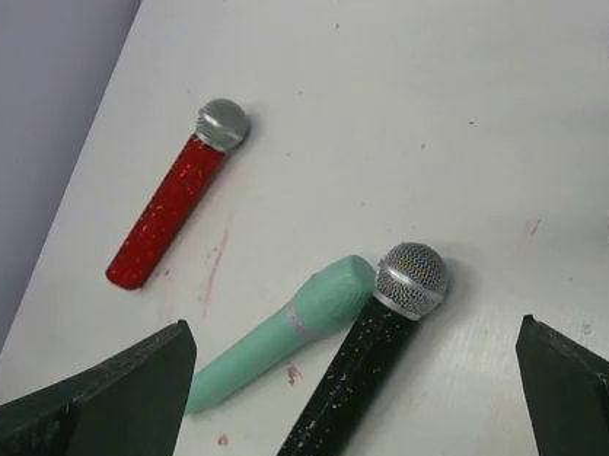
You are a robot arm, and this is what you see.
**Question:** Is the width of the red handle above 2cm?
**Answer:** Yep.

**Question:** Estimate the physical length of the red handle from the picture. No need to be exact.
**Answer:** Roughly 18cm.

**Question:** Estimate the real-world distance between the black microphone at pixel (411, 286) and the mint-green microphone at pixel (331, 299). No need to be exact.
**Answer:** Roughly 7cm.

